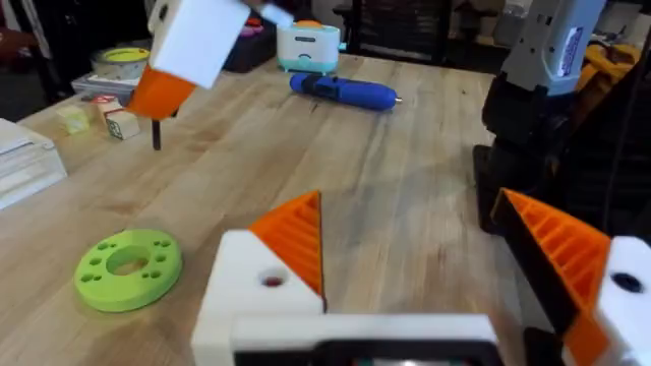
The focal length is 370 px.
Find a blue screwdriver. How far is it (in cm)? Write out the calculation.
Position in the image: (364, 95)
Edges: (291, 78), (400, 101)
Span in the image = sqrt((400 - 291)^2 + (101 - 78)^2) = 111 px
True span ≈ 20.9 cm
Depth = focal length * true span / span in the image = 370 * 20.9 / 111 = 69.7 cm
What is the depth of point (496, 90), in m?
0.42
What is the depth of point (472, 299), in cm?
35.1
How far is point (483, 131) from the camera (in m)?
0.64
